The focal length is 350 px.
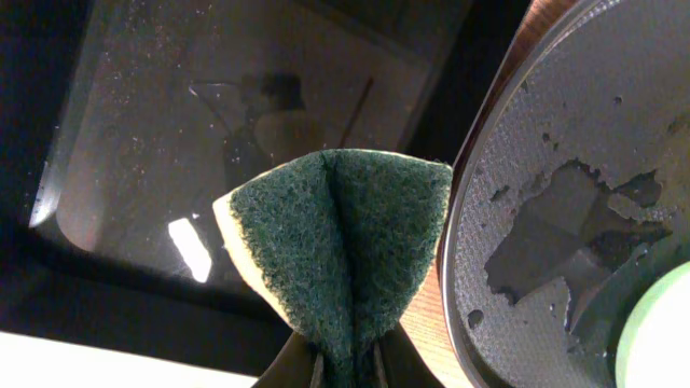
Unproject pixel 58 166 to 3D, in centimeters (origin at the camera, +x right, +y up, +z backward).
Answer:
(-14.2, 1.4, -17.0)

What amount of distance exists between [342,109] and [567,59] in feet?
0.470

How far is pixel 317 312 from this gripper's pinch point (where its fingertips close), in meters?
0.024

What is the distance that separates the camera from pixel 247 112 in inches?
7.19

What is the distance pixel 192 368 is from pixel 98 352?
0.135ft

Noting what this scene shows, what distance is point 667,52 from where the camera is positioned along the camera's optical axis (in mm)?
226

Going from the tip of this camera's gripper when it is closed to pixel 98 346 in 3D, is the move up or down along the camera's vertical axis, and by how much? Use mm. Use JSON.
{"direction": "down", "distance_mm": 35}

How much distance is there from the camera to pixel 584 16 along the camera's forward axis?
0.205 meters

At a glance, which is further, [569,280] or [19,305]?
[569,280]

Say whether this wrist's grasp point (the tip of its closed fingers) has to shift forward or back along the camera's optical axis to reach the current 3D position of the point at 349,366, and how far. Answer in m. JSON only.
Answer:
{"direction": "back", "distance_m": 0.022}

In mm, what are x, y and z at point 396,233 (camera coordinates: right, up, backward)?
(11, -9, -80)

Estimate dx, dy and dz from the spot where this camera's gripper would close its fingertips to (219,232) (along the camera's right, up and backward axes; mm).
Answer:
(-71, 13, -101)

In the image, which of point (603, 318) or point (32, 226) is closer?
point (32, 226)

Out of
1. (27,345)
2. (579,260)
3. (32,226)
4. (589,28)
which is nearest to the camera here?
(27,345)

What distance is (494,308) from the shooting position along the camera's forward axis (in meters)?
0.251

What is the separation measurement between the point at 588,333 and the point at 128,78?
363 mm

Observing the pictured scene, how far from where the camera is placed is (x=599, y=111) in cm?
22.7

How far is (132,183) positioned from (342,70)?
0.409 feet

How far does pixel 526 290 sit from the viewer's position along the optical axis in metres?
0.254

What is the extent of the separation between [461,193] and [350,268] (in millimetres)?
146

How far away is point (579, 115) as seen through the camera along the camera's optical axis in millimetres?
224

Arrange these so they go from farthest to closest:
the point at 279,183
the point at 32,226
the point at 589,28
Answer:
the point at 589,28 → the point at 32,226 → the point at 279,183

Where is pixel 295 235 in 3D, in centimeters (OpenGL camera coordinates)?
(-1.1, -0.9, -7.8)

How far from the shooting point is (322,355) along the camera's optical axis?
0.237 feet

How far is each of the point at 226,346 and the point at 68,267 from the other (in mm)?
94

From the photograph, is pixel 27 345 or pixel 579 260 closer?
pixel 27 345

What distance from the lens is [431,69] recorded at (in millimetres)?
197
